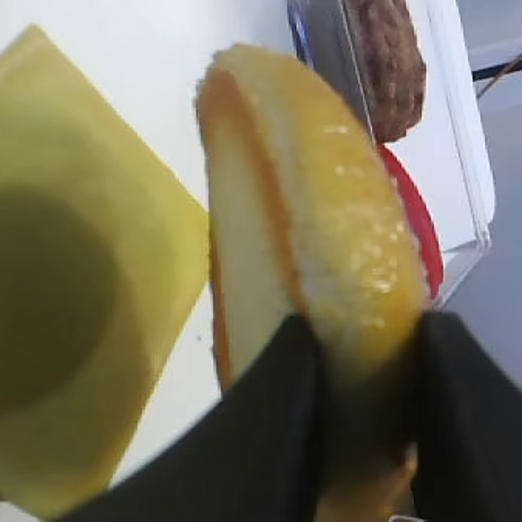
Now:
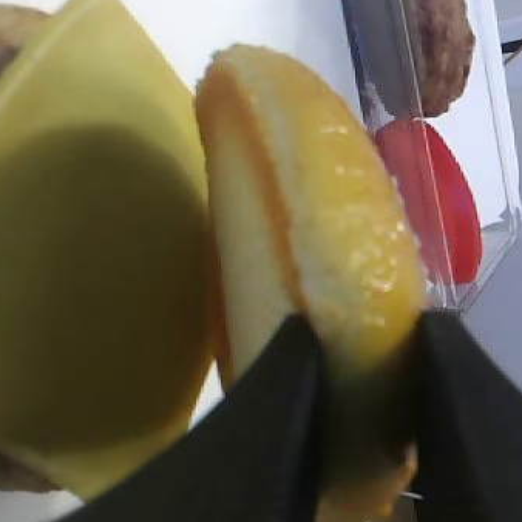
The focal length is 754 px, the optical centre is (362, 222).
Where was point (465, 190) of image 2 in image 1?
[422, 212]
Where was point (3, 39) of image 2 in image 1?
out of view
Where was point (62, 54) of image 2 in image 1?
out of view
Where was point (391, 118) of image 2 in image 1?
hidden
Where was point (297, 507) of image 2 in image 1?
on the gripper
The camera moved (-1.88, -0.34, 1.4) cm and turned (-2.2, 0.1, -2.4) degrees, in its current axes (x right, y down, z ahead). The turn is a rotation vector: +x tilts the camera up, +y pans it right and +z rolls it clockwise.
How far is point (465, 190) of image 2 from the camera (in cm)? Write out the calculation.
Match in image 1: (422, 212)
Lens distortion: small
Corrected for the turn = (422, 212) rotated by (2.2, -0.1, 2.4) degrees = (422, 186)
Shift in x = 422 - 465 = -43 px
Pixels from centre = 422 - 362 = 60 px
Depth = (focal length * move right - pixels from centre * move ahead) / shift = (754 * (-1.88) - 60 * 1.4) / (-43) = (-1417.52 - 84) / (-43) = -1501.52 / (-43) = 34.9 cm
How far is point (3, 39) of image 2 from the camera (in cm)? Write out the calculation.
Match in image 1: out of view, so can't triangulate
Estimated depth ~ 15.5 cm
